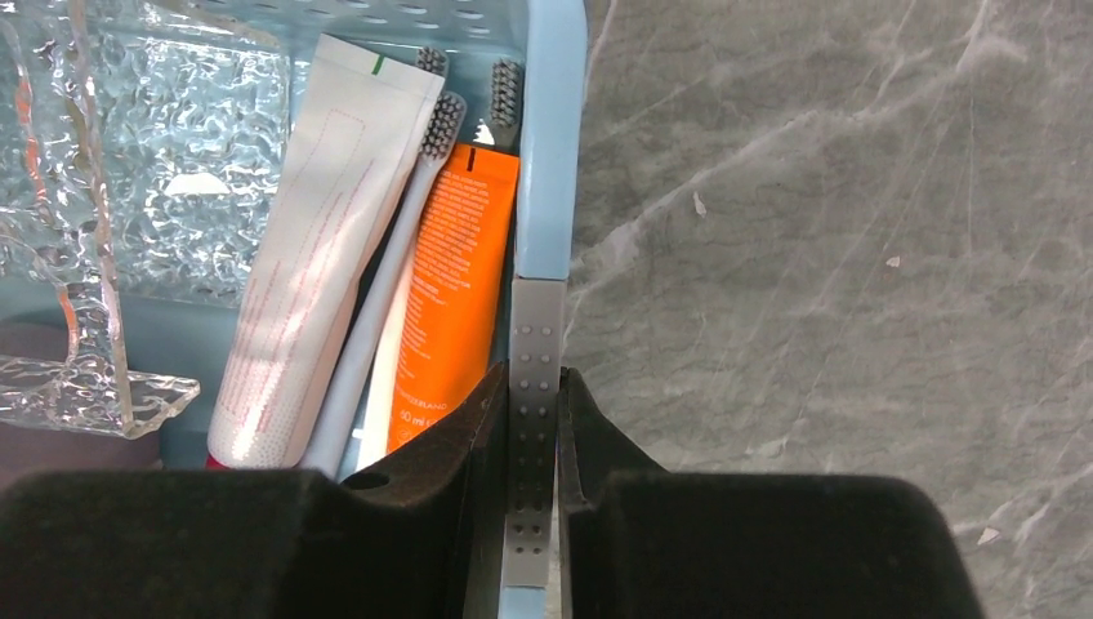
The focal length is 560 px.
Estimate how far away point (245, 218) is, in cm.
19.4
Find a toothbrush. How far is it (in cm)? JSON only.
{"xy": [324, 451], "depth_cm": 19.8}
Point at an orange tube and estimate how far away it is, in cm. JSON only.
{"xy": [468, 209], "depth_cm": 16.9}
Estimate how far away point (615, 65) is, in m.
0.187
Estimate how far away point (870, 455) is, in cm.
22.7
